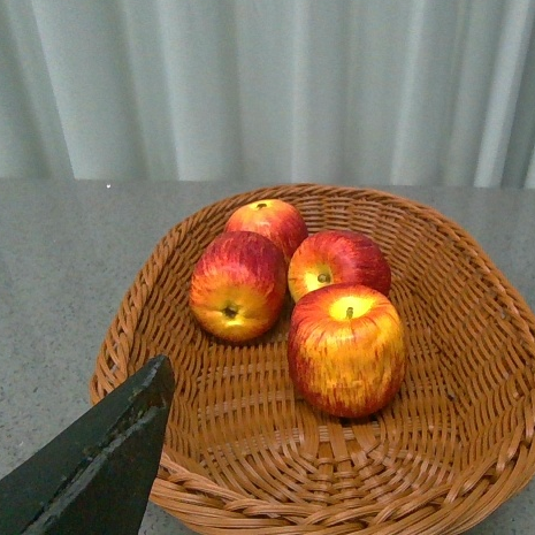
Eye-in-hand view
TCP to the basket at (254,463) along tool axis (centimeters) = 7.7
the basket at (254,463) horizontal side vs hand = left
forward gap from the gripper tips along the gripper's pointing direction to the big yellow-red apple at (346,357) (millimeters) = 105
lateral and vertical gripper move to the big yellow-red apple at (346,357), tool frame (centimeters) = right by 0.7, then down by 9.1
